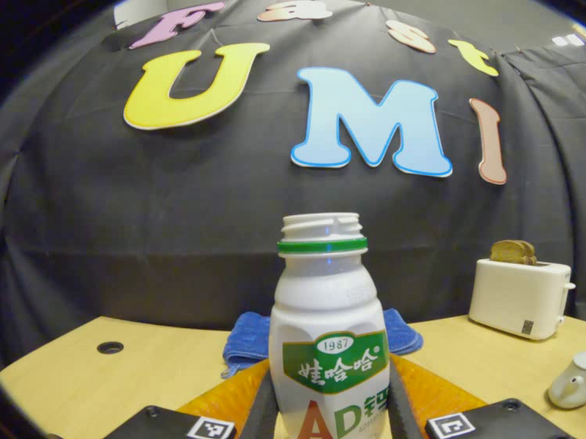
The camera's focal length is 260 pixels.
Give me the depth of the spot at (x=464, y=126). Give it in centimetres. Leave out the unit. 48.6
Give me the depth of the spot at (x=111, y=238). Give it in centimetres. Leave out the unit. 45.6
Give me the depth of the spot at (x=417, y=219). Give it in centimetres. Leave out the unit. 49.3
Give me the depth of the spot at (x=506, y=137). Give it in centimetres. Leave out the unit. 45.6
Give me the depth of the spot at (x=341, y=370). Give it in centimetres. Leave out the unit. 7.1
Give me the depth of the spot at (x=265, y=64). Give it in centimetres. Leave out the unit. 52.3
